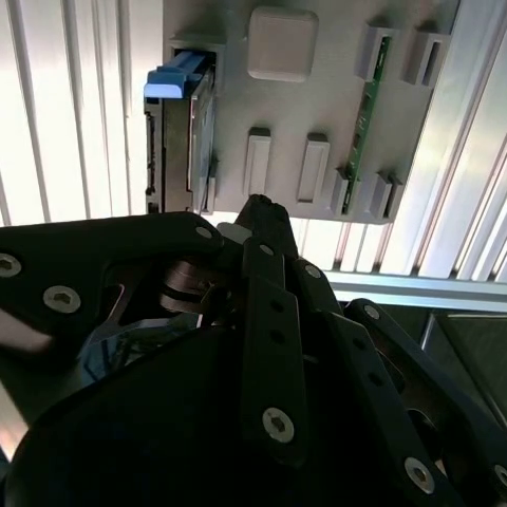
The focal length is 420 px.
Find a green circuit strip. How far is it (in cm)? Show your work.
Location: (369, 94)
Endpoints: (342, 210), (383, 37)
Size in pixels = √((383 − 342)² + (210 − 37)²) = 178 px
True size ≈ 13.1 cm
Depth = focal length × true size / size in pixels = 420 × 13.1 / 178 = 30.9 cm
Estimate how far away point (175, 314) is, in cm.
11.5
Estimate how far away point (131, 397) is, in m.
0.069
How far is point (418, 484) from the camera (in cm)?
6.5
